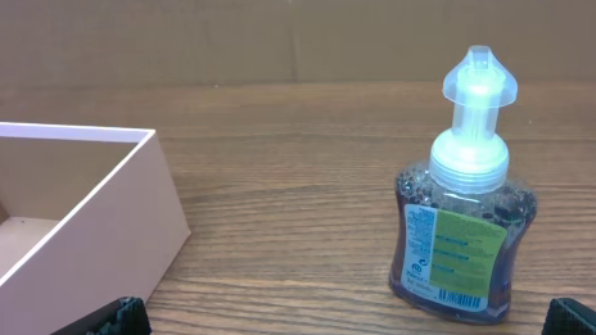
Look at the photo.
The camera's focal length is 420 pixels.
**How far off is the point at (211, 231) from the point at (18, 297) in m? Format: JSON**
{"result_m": 0.172}

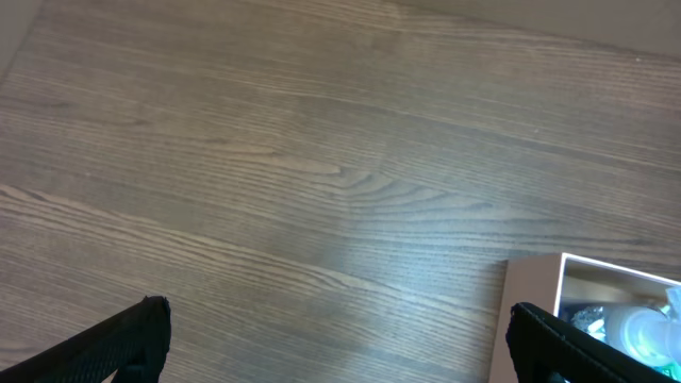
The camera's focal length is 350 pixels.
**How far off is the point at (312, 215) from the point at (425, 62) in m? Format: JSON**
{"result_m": 0.254}

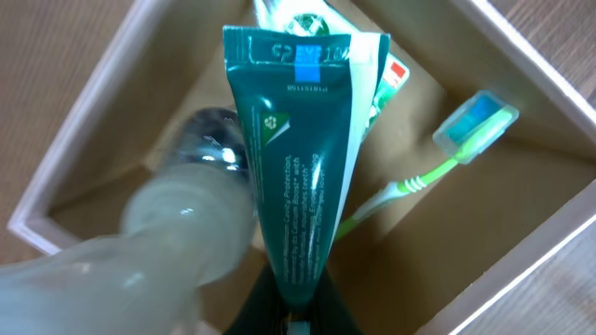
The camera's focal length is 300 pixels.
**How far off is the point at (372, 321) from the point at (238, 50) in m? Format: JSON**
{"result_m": 0.178}

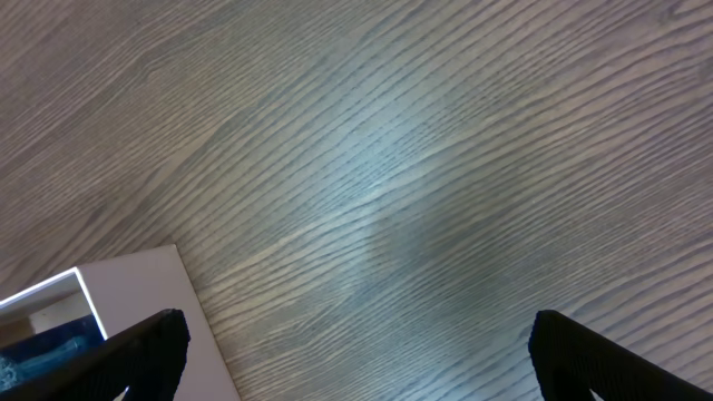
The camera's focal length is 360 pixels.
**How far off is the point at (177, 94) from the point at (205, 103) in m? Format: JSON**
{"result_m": 0.030}

